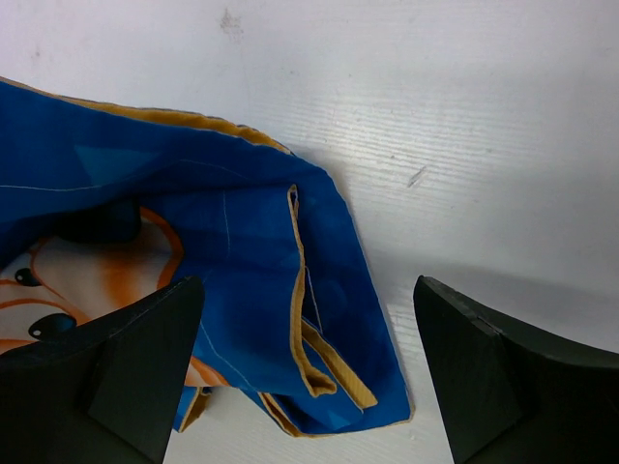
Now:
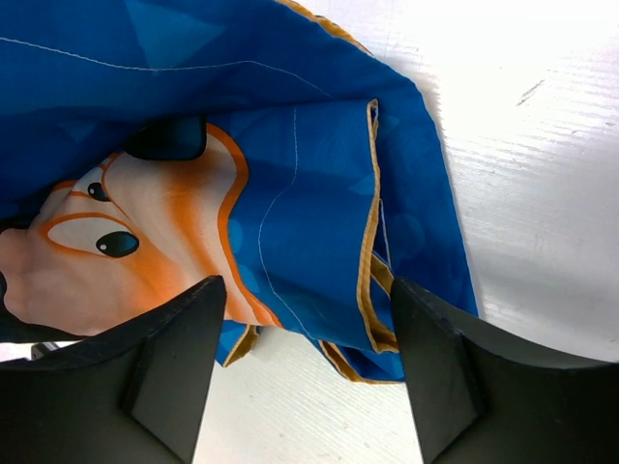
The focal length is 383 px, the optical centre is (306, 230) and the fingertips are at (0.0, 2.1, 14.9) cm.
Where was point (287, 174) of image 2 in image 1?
[221, 250]
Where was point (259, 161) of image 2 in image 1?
[193, 239]
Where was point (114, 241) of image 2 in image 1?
[49, 324]
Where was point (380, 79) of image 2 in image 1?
[296, 169]
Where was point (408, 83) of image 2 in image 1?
[320, 171]
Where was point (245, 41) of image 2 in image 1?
[177, 153]
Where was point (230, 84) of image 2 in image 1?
[163, 175]
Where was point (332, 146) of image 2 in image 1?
[260, 226]
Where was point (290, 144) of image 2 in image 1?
[221, 222]
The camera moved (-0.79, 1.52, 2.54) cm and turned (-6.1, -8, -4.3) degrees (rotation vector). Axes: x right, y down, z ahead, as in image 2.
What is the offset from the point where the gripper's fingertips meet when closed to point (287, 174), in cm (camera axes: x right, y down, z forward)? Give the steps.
Same point in image 1: (221, 250)
Lens distortion: small
Corrected for the turn = (221, 250) rotated by (6.1, 8, 4.3) degrees = (276, 205)
Shift in y = 205 - 174 = 31 px
Pixels from centre = 205 - 230 = -25 px
Depth = (focal length * move down - pixels from centre * move ahead) / shift = (383 * 1.52 - (-25) * 2.54) / 31 = (582.16 - (-63.5)) / 31 = 645.66 / 31 = 20.8 cm
Right of the camera = (x - centre x) * depth / focal length = (287 - 306) * 20.8 / 383 = -1.0 cm
Down from the camera = (y - centre y) * depth / focal length = (174 - 230) * 20.8 / 383 = -3.0 cm
Offset = (right, down, depth) - fingertips = (-1.0, -3.0, 20.8) - (0.0, 2.1, 14.9) = (-1.0, -5.1, 5.9) cm
Would closing now pinch that exact spot? no
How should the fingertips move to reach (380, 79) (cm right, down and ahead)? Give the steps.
Same point in image 1: (296, 169)
Lens distortion: small
Corrected for the turn = (296, 169) rotated by (6.1, 8, 4.3) degrees = (356, 127)
Shift in y = 127 - 79 = 48 px
Pixels from centre = 127 - 230 = -103 px
Depth = (focal length * move down - pixels from centre * move ahead) / shift = (383 * 1.52 - (-103) * 2.54) / 48 = (582.16 - (-261.62)) / 48 = 843.78 / 48 = 17.6 cm
Right of the camera = (x - centre x) * depth / focal length = (380 - 306) * 17.6 / 383 = 3.4 cm
Down from the camera = (y - centre y) * depth / focal length = (79 - 230) * 17.6 / 383 = -6.9 cm
Offset = (right, down, depth) - fingertips = (3.4, -6.9, 17.6) - (0.0, 2.1, 14.9) = (3.4, -9.0, 2.7) cm
Would closing now pinch that exact spot? no
